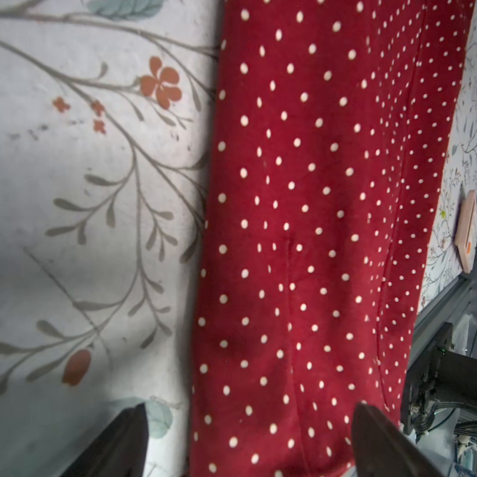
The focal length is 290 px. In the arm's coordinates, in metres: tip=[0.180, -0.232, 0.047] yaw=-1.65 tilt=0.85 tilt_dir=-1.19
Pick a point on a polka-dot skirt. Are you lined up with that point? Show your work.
Polka-dot skirt: pixel (304, 220)
Where the gripper would land if lowered straight down: (193, 385)
Offset right in the picture ≈ 0.062 m
Offset up in the picture ≈ 0.059 m
Picture right, in the arm's axes = (cos(yaw), sin(yaw)) = (cos(-1.65), sin(-1.65)) = (-0.079, -0.997)
Picture up, in the arm's axes = (-sin(yaw), cos(yaw)) = (0.997, -0.079)
Move = offset right × picture right + offset up × picture up = 0.062 × (-0.079, -0.997) + 0.059 × (0.997, -0.079) = (0.054, -0.066) m
New position = tip + move = (0.180, -0.232) + (0.054, -0.066) = (0.234, -0.298) m
Distance to move = √(0.054² + (-0.066)²) = 0.085 m
Lined up (within 0.02 m)? 0.085 ≥ 0.02, so no
